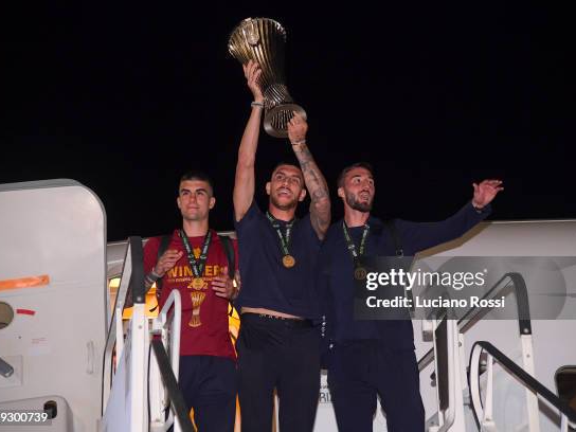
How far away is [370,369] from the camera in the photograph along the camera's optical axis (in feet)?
15.1

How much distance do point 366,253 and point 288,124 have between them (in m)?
1.06

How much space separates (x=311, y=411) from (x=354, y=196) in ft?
5.18

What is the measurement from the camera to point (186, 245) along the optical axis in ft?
16.5

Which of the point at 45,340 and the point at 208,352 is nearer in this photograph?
the point at 208,352

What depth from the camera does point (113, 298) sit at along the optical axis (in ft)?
24.8

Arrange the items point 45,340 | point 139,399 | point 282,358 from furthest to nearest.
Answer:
point 45,340
point 282,358
point 139,399

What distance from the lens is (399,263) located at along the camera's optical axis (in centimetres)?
507

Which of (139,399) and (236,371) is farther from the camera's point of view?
(236,371)

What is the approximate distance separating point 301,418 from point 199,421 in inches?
25.1

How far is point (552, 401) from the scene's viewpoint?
11.7 ft

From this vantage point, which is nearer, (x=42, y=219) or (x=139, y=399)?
(x=139, y=399)

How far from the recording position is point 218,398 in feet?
14.8

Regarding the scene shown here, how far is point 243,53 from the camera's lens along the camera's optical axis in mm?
5172

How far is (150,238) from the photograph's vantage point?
5288mm

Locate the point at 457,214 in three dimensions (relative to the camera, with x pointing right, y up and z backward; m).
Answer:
(1.23, 0.01, -5.14)

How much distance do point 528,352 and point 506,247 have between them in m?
2.04

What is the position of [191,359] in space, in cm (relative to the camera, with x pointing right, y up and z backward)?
(-62, -92, -456)

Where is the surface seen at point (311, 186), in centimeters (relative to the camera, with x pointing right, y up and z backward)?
(17, 21, -513)

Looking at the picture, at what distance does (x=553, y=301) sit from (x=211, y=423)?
2.95 meters

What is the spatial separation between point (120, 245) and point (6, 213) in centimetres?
132

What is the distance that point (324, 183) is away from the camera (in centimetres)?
515

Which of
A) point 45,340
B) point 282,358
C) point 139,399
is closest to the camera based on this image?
point 139,399
